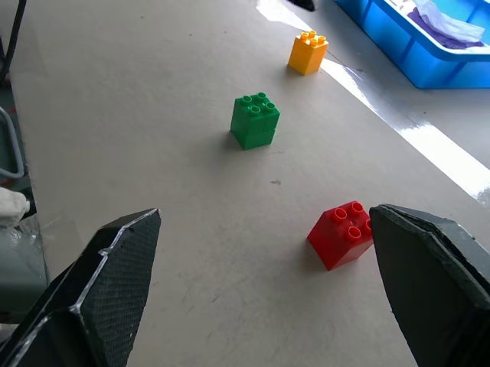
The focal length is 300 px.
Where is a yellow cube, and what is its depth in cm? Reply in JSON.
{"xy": [306, 52], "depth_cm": 34.5}
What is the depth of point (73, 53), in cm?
33.0
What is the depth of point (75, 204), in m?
0.217
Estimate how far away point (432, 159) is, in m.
0.299
